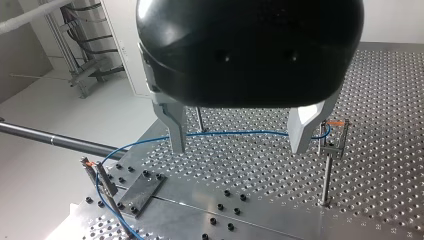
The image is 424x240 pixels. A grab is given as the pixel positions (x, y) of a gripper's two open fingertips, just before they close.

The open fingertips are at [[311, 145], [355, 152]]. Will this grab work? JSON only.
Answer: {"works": false, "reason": "misses"}

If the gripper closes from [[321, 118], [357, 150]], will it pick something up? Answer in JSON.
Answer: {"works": true}

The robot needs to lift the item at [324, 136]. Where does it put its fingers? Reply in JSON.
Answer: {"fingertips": [[313, 135], [355, 140]]}

